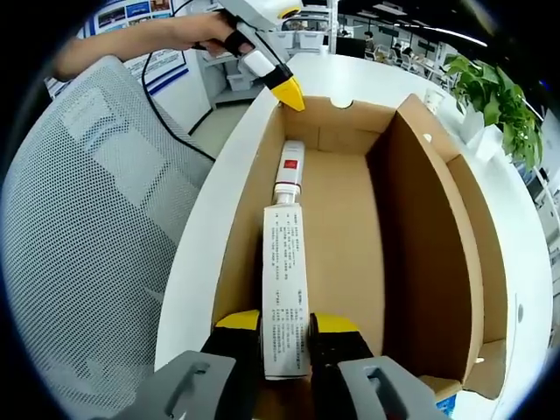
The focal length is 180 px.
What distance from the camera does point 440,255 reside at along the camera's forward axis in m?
0.107

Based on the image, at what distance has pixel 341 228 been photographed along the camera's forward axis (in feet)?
0.627

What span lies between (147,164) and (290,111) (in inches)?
7.80

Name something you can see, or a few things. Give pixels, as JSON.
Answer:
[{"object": "bare forearm", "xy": [131, 40]}]

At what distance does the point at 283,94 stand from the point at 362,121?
106 millimetres

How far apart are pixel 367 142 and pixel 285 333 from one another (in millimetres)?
250

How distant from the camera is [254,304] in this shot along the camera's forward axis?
13.9 cm

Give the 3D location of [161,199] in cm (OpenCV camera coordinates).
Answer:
(-17.1, -3.6, 20.7)

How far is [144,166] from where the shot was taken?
17.7 centimetres

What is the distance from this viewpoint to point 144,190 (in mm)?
181

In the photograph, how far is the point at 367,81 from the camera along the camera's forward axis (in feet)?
1.565

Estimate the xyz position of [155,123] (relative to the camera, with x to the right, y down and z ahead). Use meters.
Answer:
(-0.179, -0.138, 0.175)

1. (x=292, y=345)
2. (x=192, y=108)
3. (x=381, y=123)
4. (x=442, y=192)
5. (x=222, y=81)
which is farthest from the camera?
(x=222, y=81)

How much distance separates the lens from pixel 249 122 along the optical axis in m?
0.314

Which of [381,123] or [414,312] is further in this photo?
[381,123]

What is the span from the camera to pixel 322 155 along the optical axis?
248 mm

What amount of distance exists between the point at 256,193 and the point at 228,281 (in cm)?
6.9

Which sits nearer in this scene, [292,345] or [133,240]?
[292,345]
